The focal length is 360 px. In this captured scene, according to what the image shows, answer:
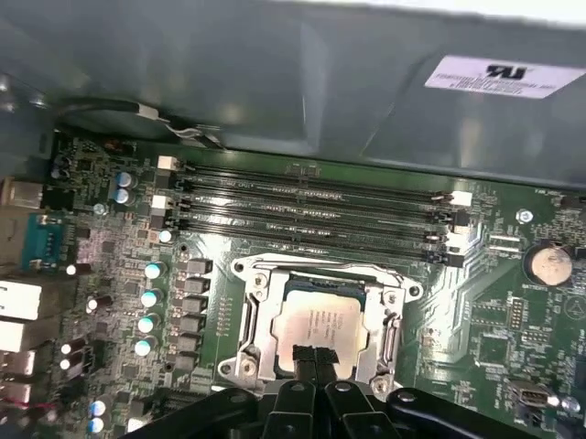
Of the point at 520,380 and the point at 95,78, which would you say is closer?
the point at 95,78

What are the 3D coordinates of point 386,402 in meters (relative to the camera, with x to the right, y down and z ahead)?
(0.028, 0.054, 0.108)

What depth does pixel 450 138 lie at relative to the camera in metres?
0.137

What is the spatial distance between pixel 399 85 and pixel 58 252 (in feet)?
0.663

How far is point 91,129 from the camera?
0.180 meters

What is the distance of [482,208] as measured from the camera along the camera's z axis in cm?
19.4

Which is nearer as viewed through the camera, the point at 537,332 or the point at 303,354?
the point at 303,354

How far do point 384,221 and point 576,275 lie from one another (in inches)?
4.19

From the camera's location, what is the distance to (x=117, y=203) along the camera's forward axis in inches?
8.09

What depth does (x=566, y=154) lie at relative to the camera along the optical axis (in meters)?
0.138

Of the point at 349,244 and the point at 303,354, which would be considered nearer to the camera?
the point at 303,354

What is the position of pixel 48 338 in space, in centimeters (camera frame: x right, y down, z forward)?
(-13.4, 6.3, 19.6)

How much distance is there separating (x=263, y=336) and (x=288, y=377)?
1.01 inches

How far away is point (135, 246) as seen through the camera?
204 mm

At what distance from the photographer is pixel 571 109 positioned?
3.82 inches

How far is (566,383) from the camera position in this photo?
19.0 centimetres

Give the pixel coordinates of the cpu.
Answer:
[320,322]

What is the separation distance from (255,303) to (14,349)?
12.1cm
